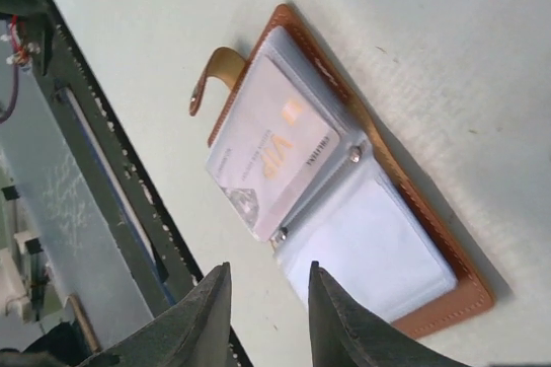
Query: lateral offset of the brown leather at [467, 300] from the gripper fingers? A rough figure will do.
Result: My estimate is 76 millimeters to the right.
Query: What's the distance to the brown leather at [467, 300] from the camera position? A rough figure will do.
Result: It's 166 millimeters away.
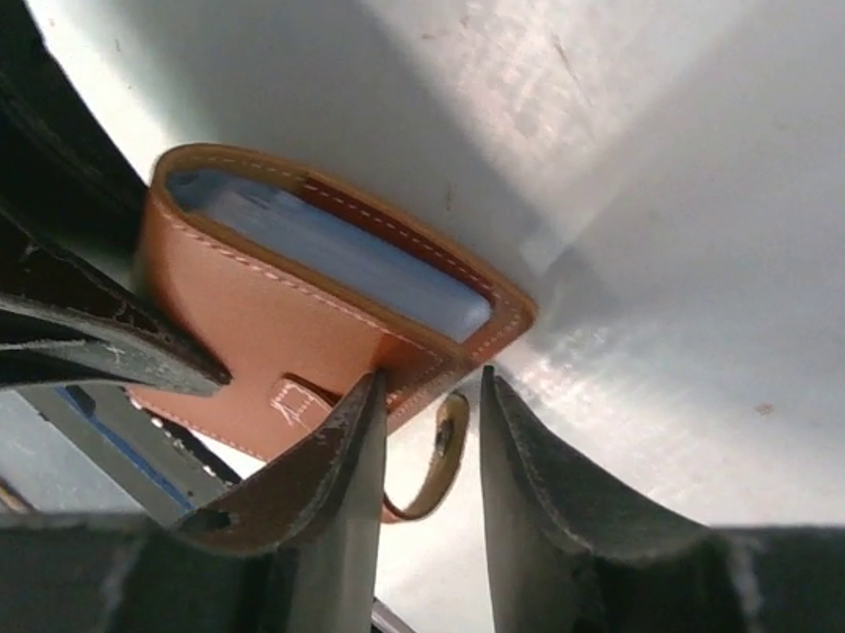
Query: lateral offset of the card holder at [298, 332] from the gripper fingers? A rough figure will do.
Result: My estimate is 29 millimeters to the left.
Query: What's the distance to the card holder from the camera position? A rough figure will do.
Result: It's 145 millimeters away.
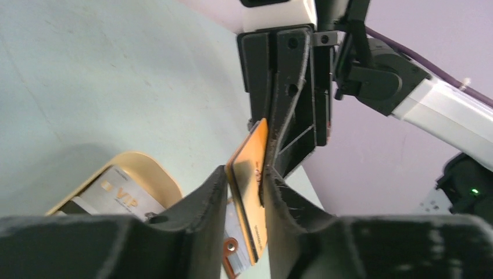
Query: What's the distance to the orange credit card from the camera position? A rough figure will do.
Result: It's 146 millimeters away.
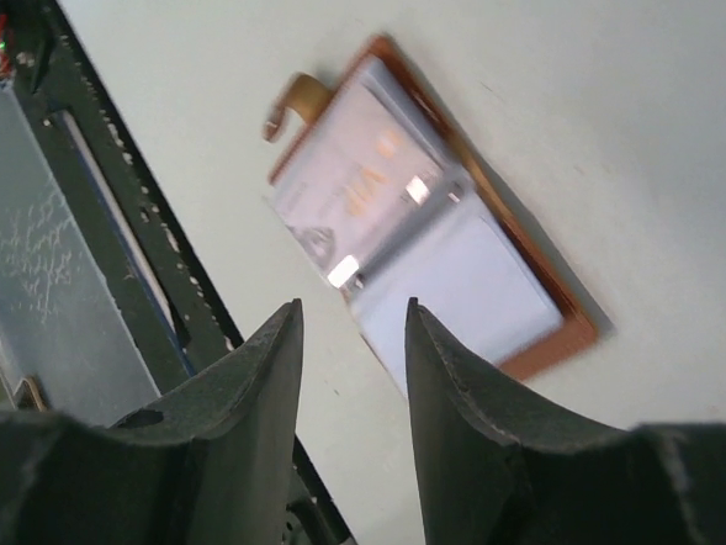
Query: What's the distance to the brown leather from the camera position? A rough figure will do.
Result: It's 200 millimeters away.
